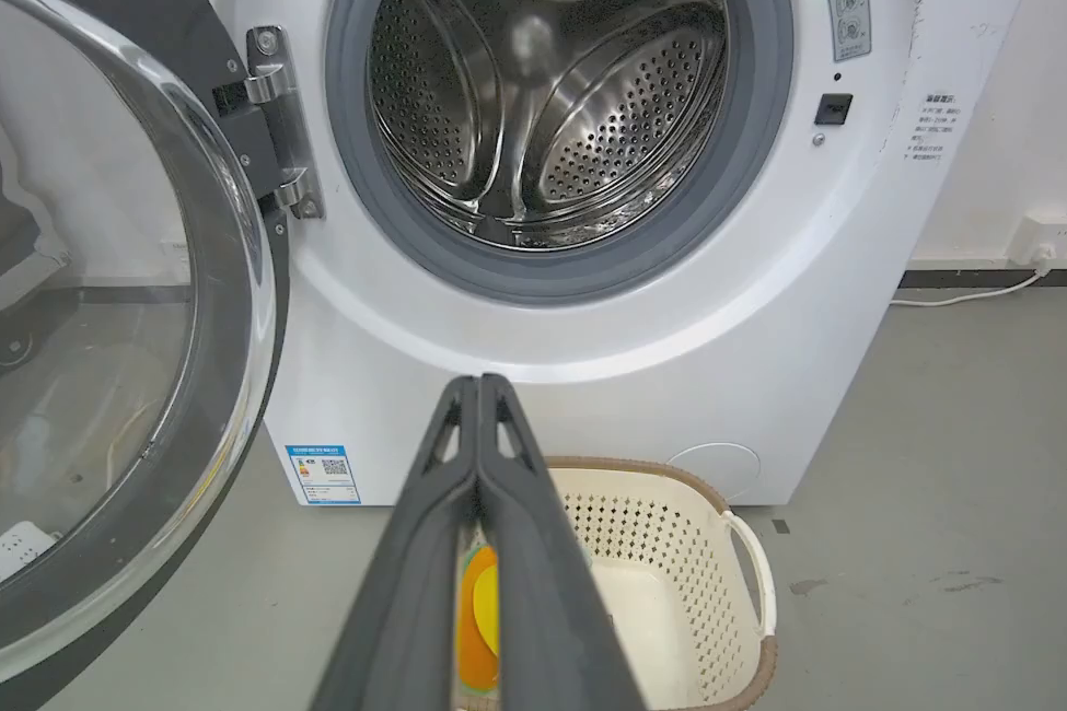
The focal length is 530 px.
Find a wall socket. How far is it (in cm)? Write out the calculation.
Pixel: (1044, 229)
Opposite edges: (1033, 266), (1055, 215)
Size in the image = sqrt((1055 - 1033)**2 + (266 - 215)**2) = 56 px
True size ~ 9.9 cm
Depth = focal length * true size / size in the image = 530 * 9.9 / 56 = 93.7 cm
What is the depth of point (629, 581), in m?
0.62
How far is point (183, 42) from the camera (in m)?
0.29
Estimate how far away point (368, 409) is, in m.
0.57
